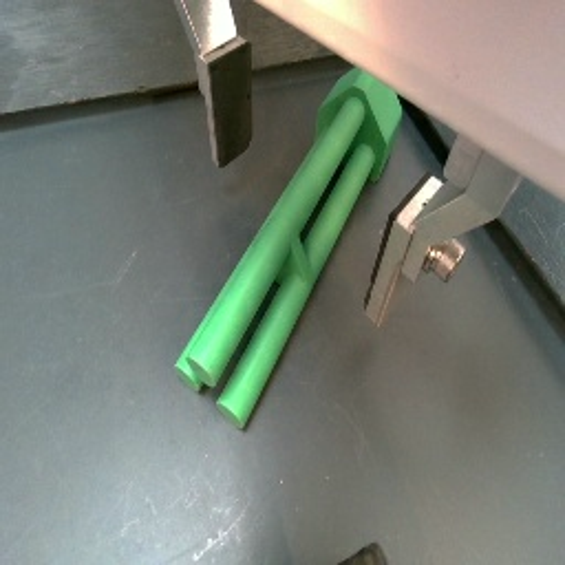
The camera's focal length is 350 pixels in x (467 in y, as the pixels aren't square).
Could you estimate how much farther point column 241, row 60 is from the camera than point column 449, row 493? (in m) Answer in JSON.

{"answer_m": 0.026}

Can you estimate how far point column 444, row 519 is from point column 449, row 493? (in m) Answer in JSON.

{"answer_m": 0.007}

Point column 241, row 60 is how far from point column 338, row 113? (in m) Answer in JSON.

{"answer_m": 0.050}

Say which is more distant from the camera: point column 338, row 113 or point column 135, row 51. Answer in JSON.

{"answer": "point column 135, row 51"}

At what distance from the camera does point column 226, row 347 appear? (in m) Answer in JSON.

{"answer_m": 0.114}

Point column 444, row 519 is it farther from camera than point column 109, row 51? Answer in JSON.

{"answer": false}

